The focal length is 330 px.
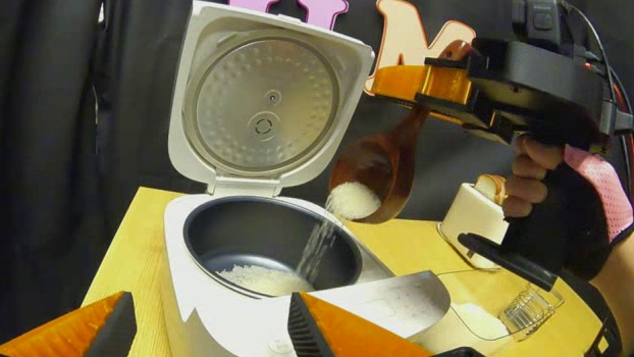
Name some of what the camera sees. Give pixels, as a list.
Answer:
- wooden spoon (375,174)
- clear container (510,306)

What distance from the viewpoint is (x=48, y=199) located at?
50.1cm

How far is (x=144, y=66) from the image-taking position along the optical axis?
589 mm

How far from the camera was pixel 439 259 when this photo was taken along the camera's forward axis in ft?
2.291

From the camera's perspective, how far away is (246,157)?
1.265ft

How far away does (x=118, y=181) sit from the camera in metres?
0.658

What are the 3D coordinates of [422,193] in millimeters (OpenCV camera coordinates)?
(319, 52, 938)

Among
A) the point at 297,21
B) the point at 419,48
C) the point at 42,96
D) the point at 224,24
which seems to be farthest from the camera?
the point at 419,48

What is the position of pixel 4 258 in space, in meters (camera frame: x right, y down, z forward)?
(-0.584, 0.201, 0.396)

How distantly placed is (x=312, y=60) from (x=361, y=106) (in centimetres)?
47.0

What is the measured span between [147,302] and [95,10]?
0.638 m

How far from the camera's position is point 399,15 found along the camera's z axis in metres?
0.702

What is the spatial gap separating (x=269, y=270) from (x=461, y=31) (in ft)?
2.711

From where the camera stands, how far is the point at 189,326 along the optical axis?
0.564 ft

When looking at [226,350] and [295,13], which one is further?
[295,13]

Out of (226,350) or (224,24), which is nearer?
(226,350)

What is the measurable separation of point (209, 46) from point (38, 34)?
1.314 feet

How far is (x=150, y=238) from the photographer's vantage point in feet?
1.505
